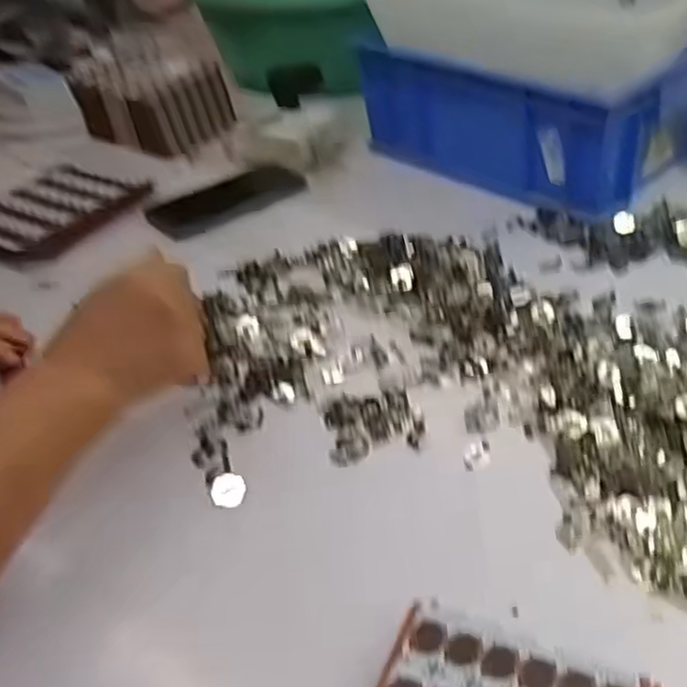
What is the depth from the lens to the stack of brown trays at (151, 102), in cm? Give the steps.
Edge pixels: (78, 106), (233, 106)
Actual size across the view ≈ 19.4 cm
Size in the image = 233 - 78 = 155 px
Focal length ≈ 730 px
Depth = focal length · actual size / size in the image = 730 · 19.4 / 155 = 91.4 cm
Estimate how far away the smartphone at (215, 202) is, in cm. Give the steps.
Edge pixels: (154, 227), (300, 173)
Actual size across the view ≈ 16.8 cm
Size in the image = √((300 - 154)² + (227 - 173)²) = 156 px
Depth = focal length · actual size / size in the image = 730 · 16.8 / 156 = 78.6 cm
